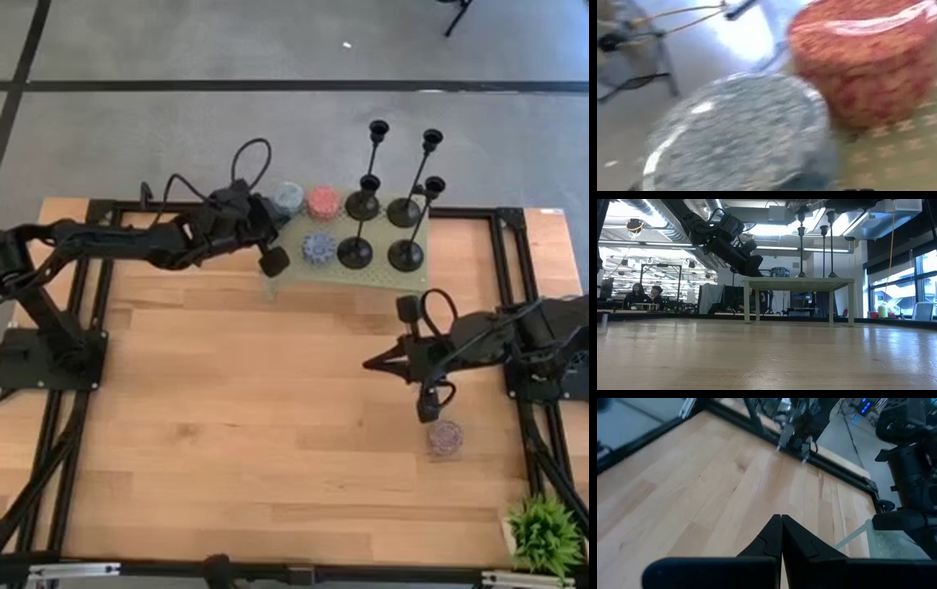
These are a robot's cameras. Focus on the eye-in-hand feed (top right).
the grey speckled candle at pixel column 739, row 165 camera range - 0.10 m
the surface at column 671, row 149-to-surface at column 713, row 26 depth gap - 2.54 m
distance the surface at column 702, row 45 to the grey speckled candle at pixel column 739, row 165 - 2.43 m
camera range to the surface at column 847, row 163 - 0.14 m
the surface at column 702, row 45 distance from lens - 2.48 m
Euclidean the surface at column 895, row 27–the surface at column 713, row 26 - 2.59 m
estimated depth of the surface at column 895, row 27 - 0.13 m
